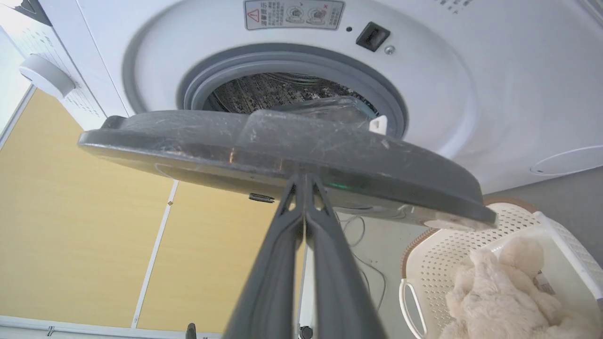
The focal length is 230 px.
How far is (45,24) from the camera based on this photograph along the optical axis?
0.205 m

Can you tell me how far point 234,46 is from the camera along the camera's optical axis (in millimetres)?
216

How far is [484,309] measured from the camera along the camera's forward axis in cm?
32.3

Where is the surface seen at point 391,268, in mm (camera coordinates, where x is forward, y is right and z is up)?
(732, 292, -325)

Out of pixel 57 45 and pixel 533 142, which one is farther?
pixel 533 142

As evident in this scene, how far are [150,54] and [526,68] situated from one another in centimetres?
34.5

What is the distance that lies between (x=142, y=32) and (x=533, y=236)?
64.4cm

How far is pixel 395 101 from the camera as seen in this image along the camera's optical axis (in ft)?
0.882

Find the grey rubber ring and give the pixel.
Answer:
(291,59)

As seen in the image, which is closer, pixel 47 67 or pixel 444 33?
pixel 444 33

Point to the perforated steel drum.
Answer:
(254, 92)

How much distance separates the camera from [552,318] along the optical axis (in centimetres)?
30.0

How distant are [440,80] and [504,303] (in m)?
0.332

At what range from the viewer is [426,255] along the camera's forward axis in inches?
20.24

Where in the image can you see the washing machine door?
(197, 141)

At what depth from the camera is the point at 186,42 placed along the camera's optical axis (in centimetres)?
21.2

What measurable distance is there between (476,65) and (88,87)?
1.425ft

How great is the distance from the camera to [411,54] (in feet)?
0.676

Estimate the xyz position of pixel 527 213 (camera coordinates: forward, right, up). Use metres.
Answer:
(0.323, 0.330, -0.068)

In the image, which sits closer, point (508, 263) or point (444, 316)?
point (508, 263)
